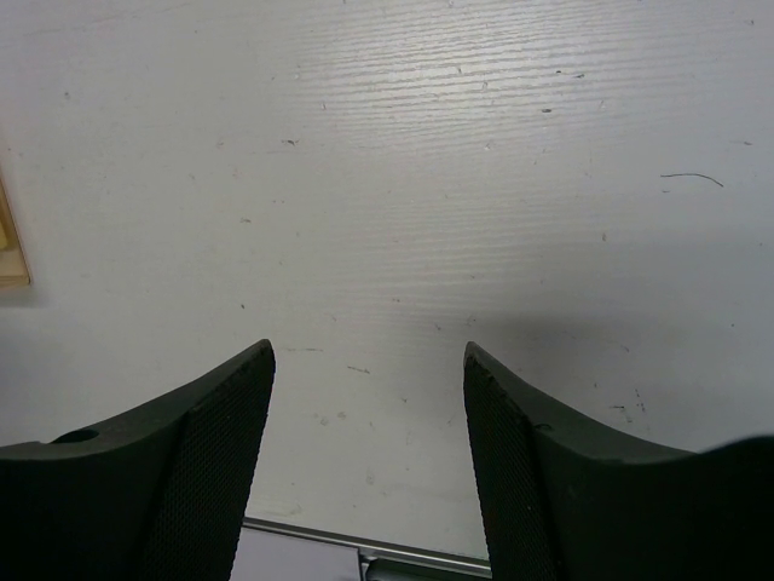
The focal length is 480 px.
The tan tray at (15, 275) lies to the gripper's left.
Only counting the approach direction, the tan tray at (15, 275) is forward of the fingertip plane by 18.4 cm.
